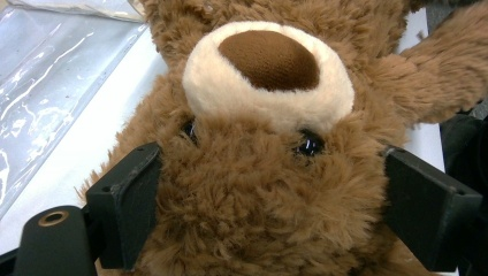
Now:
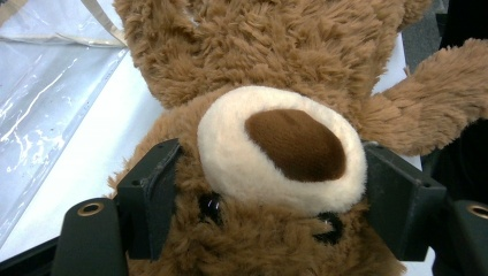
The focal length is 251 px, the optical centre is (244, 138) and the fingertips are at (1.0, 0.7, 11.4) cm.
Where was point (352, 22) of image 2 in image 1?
out of view
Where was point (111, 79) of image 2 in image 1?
[129, 52]
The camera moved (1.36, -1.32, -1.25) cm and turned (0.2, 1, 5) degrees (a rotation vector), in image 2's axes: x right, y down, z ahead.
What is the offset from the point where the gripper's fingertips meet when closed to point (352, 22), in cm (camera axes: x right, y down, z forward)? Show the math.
Match in image 1: out of view, so can't triangulate
Depth by eye ≈ 11.6 cm
Right of the camera = (x - centre x) × depth / focal length = (352 - 244) × 11.6 / 251 = 5.0 cm
Down from the camera = (y - centre y) × depth / focal length = (22 - 138) × 11.6 / 251 = -5.4 cm
From the fingertips = (right, down, depth) - fingertips = (5.0, -5.4, 11.6) - (1.0, 0.7, 11.4) = (4.0, -6.1, 0.2) cm
Is that point where the fingertips would close? no
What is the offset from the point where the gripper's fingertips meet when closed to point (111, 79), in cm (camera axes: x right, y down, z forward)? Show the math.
Match in image 1: (129, 52)
Lens distortion: small
Corrected for the turn = (129, 52) rotated by (-0.2, -1, -5) degrees = (117, 63)
Shift in y = 63 - 79 = -16 px
Pixels from centre = 63 - 138 = -75 px
Depth = (focal length × move down - pixels from centre × move ahead) / shift = (251 × (-1.32) - (-75) × (-1.25)) / (-16) = (-331.32 - 93.75) / (-16) = -425.07 / (-16) = 26.6 cm
Right of the camera = (x - centre x) × depth / focal length = (111 - 244) × 26.6 / 251 = -14.1 cm
Down from the camera = (y - centre y) × depth / focal length = (79 - 138) × 26.6 / 251 = -6.3 cm
From the fingertips = (right, down, depth) - fingertips = (-14.1, -6.3, 26.6) - (1.0, 0.7, 11.4) = (-15.1, -7.0, 15.2) cm
Is that point where the fingertips would close? no
